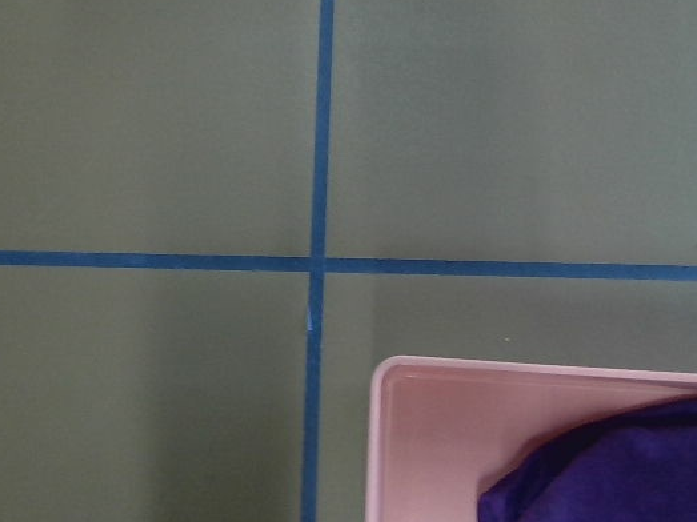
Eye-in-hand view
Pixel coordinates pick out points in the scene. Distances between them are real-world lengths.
Measured point to point, the point at (52, 143) and the point at (203, 256) are 13.6 centimeters apart.
The point at (165, 338) appears at a camera distance of 41.4 centimeters.
The distance of the point at (591, 51) from the point at (165, 338) is about 35.7 centimeters.
